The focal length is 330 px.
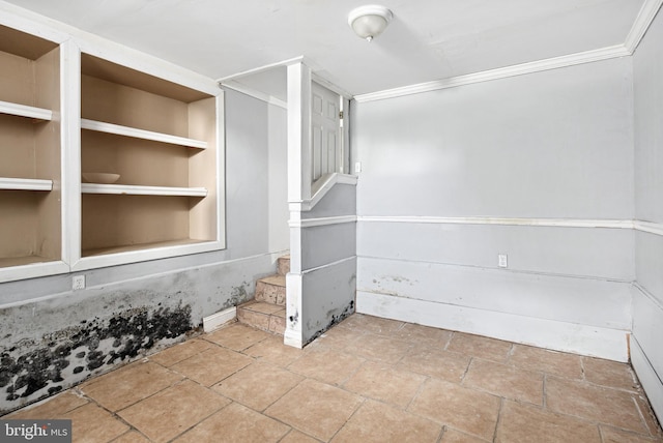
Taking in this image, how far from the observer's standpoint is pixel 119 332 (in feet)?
8.18

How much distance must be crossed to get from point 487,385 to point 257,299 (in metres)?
2.31

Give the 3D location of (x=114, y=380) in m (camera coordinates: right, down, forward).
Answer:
(-1.52, 1.12, 2.31)

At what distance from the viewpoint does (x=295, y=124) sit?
113 inches

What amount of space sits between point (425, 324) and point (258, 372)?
1.77 meters

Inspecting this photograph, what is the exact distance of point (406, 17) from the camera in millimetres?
2127

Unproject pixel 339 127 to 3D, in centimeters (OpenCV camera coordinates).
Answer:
(9, -104, 364)

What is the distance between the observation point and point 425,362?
102 inches

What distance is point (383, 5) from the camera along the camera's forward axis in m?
1.99

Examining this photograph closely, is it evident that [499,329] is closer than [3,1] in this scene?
No

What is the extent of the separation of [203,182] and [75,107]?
123 centimetres

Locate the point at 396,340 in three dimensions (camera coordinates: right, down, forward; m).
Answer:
(0.59, 1.08, 3.01)

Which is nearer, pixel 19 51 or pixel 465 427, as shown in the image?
pixel 465 427

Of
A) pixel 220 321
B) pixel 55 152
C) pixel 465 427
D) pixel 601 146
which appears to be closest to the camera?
pixel 465 427

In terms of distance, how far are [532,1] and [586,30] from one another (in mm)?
689

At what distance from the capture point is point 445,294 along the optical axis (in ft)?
10.8

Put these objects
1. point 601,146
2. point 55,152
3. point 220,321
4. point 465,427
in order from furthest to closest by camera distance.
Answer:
point 220,321, point 601,146, point 55,152, point 465,427

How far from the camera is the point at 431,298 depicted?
3367 mm

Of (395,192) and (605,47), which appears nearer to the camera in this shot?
(605,47)

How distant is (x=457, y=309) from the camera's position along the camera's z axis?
10.6ft

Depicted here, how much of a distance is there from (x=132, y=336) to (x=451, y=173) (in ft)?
10.3

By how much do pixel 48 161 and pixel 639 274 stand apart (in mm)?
4324

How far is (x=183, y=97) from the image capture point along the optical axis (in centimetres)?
325
